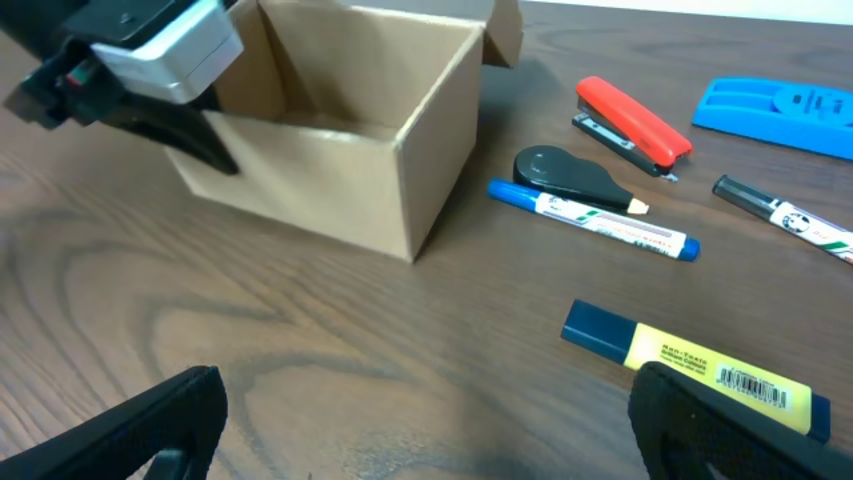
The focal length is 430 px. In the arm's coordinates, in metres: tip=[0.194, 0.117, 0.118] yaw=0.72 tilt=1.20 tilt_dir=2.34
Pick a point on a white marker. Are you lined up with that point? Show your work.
White marker: pixel (787, 219)
Spot straight below the gripper: below the image
Offset right in the image ≈ 0.210 m
Offset up in the image ≈ 0.153 m
Image right, in the arm's axes = (cos(yaw), sin(yaw)) = (cos(0.72), sin(0.72)) = (0.752, 0.659)
Image up, in the arm's axes = (-sin(yaw), cos(yaw)) = (-0.659, 0.752)
Move = offset right × image right + offset up × image up = 0.210 × (0.752, 0.659) + 0.153 × (-0.659, 0.752) = (0.057, 0.253) m
New position = tip + move = (0.194, 0.117) + (0.057, 0.253) = (0.251, 0.370) m
Distance to move = √(0.057² + 0.253²) = 0.259 m
Lined up (within 0.02 m)? 0.259 ≥ 0.02, so no
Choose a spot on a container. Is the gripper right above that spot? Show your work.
Container: pixel (333, 174)
Spot straight below the gripper: below the image
Offset right in the image ≈ -0.058 m
Offset up in the image ≈ 0.154 m
Image right, in the arm's axes = (cos(yaw), sin(yaw)) = (cos(0.72), sin(0.72)) = (0.752, 0.659)
Image up, in the arm's axes = (-sin(yaw), cos(yaw)) = (-0.659, 0.752)
Move = offset right × image right + offset up × image up = -0.058 × (0.752, 0.659) + 0.154 × (-0.659, 0.752) = (-0.145, 0.078) m
New position = tip + move = (0.194, 0.117) + (-0.145, 0.078) = (0.049, 0.195) m
Distance to move = √((-0.145)² + 0.078²) = 0.165 m
Lined up (within 0.02 m)? 0.165 ≥ 0.02, so no
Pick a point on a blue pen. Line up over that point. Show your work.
Blue pen: pixel (595, 219)
Spot straight below the gripper: below the image
Offset right in the image ≈ 0.097 m
Offset up in the image ≈ 0.165 m
Image right, in the arm's axes = (cos(yaw), sin(yaw)) = (cos(0.72), sin(0.72)) = (0.752, 0.659)
Image up, in the arm's axes = (-sin(yaw), cos(yaw)) = (-0.659, 0.752)
Move = offset right × image right + offset up × image up = 0.097 × (0.752, 0.659) + 0.165 × (-0.659, 0.752) = (-0.036, 0.188) m
New position = tip + move = (0.194, 0.117) + (-0.036, 0.188) = (0.158, 0.305) m
Distance to move = √((-0.036)² + 0.188²) = 0.191 m
Lined up before the move (within 0.02 m)? 0.191 ≥ 0.02, so no
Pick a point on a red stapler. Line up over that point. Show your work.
Red stapler: pixel (633, 123)
Spot straight below the gripper: below the image
Offset right in the image ≈ 0.141 m
Offset up in the image ≈ 0.238 m
Image right, in the arm's axes = (cos(yaw), sin(yaw)) = (cos(0.72), sin(0.72)) = (0.752, 0.659)
Image up, in the arm's axes = (-sin(yaw), cos(yaw)) = (-0.659, 0.752)
Move = offset right × image right + offset up × image up = 0.141 × (0.752, 0.659) + 0.238 × (-0.659, 0.752) = (-0.051, 0.272) m
New position = tip + move = (0.194, 0.117) + (-0.051, 0.272) = (0.143, 0.389) m
Distance to move = √((-0.051)² + 0.272²) = 0.277 m
Lined up before the move (within 0.02 m)? 0.277 ≥ 0.02, so no
